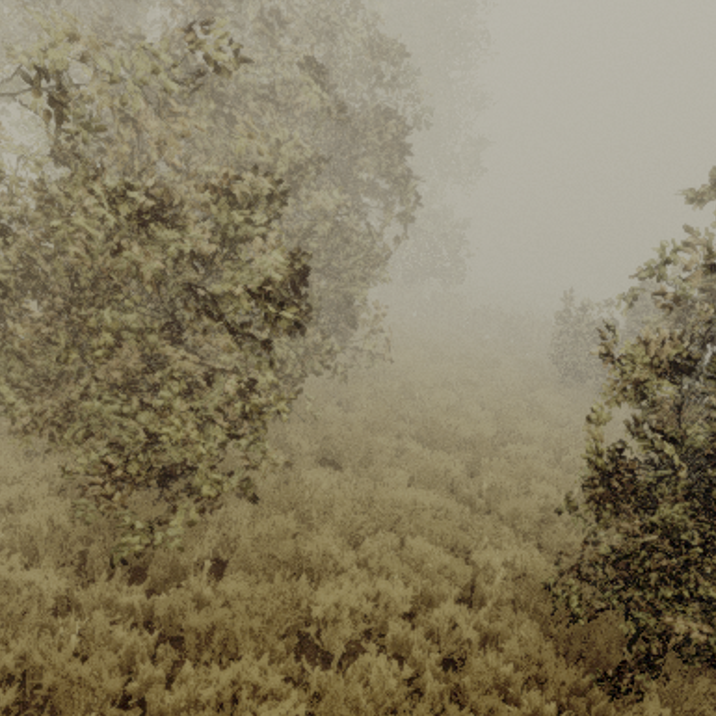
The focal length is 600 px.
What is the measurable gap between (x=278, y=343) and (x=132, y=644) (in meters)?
4.80

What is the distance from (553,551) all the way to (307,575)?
3.39 metres

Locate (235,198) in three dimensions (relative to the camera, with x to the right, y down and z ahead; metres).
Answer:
(-0.88, -1.15, 4.82)

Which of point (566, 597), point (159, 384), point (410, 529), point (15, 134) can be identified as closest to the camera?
point (566, 597)

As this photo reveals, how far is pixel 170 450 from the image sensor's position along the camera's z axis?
210 inches

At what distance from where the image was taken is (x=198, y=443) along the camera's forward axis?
505cm

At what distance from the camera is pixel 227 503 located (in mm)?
7220

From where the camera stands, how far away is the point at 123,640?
15.2 ft

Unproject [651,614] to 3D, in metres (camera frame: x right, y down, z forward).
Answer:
(2.37, 2.07, 4.32)

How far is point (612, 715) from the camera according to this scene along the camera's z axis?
4.34 m

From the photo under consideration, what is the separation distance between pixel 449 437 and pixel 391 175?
4.64m

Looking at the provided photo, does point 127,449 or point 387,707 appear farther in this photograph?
point 127,449

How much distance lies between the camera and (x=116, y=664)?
414cm

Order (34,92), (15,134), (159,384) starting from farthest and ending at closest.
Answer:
(15,134), (159,384), (34,92)

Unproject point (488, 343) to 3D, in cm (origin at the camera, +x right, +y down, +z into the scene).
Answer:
(548, -49, 2449)

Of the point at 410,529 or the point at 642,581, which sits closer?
the point at 642,581

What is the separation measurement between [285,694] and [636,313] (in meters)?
15.4

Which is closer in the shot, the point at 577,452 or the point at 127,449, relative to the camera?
the point at 127,449

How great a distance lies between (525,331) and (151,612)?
2366cm

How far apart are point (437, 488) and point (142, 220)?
5854mm

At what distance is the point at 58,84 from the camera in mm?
3681

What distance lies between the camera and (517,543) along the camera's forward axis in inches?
283

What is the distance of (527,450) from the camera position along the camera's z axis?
10.3 metres
